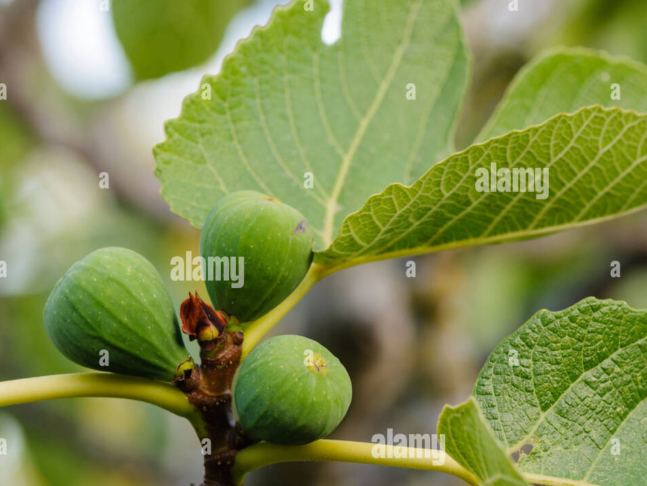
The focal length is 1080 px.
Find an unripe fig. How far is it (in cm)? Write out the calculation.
Location: (115, 317)
Edge pixels: (62, 278), (179, 363)
Span in the image = √((179 − 62)² + (363 − 278)²) = 145 px
Physical span ≈ 3.8 cm
Depth = focal length × physical span / span in the image = 1080 × 3.8 / 145 = 28.3 cm
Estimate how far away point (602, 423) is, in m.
0.29
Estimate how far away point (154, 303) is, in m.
0.29
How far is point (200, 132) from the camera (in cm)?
32.8
